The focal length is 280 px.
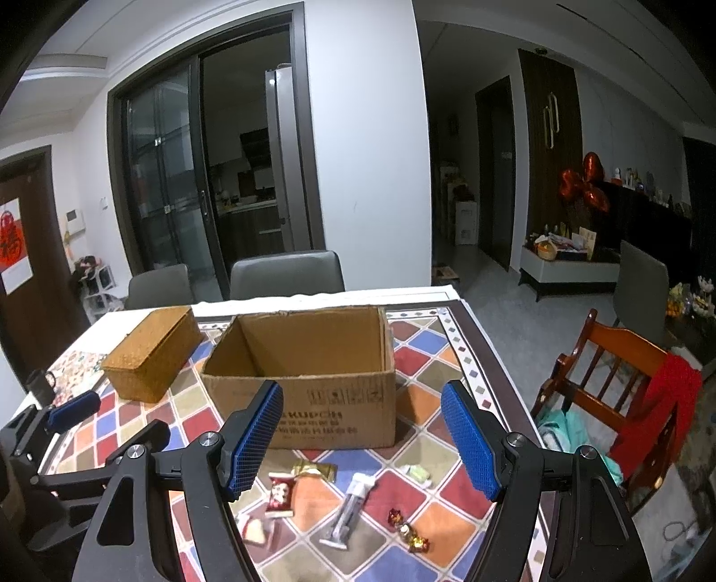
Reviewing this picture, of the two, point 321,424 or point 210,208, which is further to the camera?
point 210,208

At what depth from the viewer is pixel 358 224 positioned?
143.8cm

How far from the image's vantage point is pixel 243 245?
3430 mm

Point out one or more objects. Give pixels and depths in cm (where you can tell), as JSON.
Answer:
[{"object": "closed woven basket", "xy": [152, 352], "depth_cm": 43.3}, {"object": "gold packet", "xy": [316, 468], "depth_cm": 31.7}, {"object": "wooden chair", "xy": [631, 346]}, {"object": "red packet", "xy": [280, 490], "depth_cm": 27.7}, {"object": "pale green sweet", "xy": [416, 475], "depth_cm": 29.8}, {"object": "silver stick packet", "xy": [349, 511], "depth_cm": 25.5}]

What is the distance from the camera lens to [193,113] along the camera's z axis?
113.7 cm

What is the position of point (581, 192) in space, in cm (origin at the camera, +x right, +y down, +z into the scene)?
(193.9, -102.4, 170.4)

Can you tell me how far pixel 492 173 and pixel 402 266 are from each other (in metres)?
2.260

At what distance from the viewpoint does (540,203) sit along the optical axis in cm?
196.2

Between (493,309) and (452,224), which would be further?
(452,224)

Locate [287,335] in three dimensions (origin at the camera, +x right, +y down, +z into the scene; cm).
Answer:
(-11.7, 4.2, 42.0)

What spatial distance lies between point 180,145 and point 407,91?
55.62 inches

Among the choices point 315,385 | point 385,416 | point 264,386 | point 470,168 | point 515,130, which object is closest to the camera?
point 264,386

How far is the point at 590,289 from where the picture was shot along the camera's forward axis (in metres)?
2.045

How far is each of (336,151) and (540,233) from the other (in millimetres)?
1966

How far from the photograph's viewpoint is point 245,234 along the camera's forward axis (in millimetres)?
3363

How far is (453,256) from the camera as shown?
3064 millimetres

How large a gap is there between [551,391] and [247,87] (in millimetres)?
3974

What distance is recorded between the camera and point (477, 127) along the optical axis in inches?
103.64
